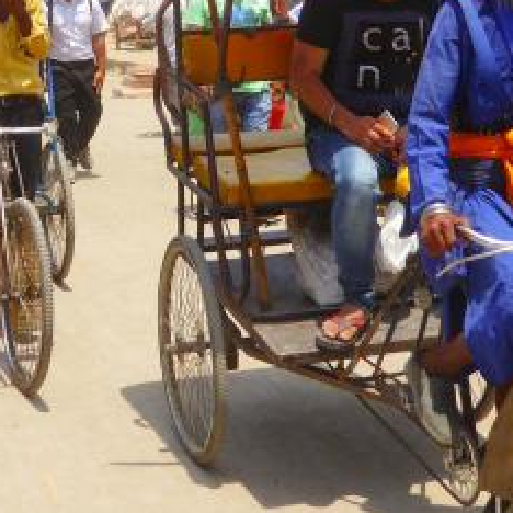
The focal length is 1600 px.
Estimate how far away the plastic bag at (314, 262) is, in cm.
551.2
